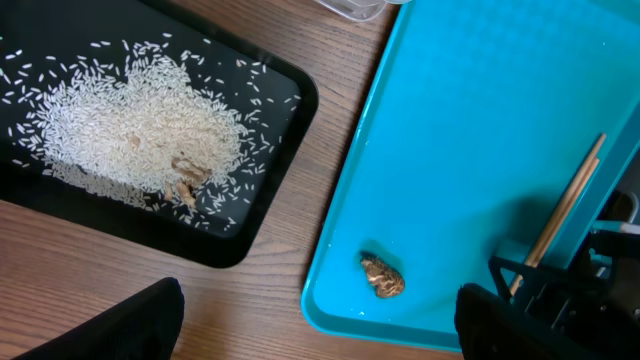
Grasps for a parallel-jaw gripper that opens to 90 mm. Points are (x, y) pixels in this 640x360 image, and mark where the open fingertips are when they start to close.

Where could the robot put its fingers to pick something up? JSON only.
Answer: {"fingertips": [[358, 281], [401, 257]]}

